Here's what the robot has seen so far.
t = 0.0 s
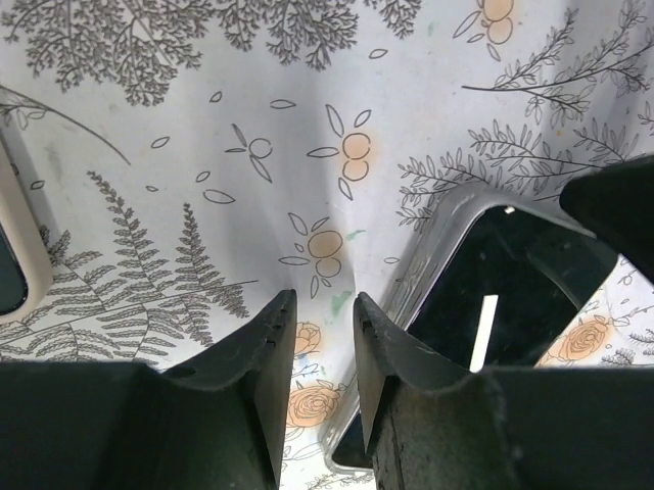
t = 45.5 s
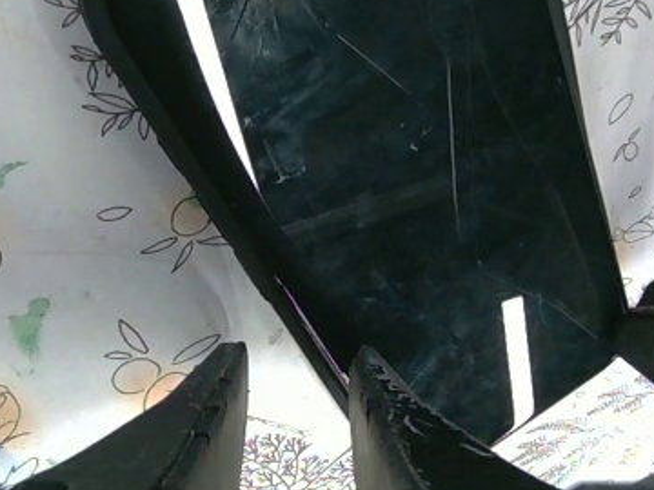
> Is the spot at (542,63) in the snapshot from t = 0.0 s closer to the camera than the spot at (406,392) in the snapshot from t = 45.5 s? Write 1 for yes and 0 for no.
0
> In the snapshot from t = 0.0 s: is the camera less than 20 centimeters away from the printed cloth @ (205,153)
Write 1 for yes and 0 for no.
1
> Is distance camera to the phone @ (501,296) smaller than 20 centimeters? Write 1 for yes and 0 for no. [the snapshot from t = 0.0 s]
1
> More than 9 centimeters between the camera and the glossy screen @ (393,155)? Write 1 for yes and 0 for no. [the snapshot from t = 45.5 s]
1
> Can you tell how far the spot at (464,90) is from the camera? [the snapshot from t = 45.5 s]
13.8 centimeters
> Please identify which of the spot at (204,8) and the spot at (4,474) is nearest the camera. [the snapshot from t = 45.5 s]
the spot at (204,8)
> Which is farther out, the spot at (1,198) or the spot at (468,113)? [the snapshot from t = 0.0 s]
the spot at (468,113)
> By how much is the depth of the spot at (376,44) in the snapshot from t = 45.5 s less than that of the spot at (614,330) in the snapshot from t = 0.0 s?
8.5 centimeters
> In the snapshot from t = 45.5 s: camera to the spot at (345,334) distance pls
14.8 centimeters
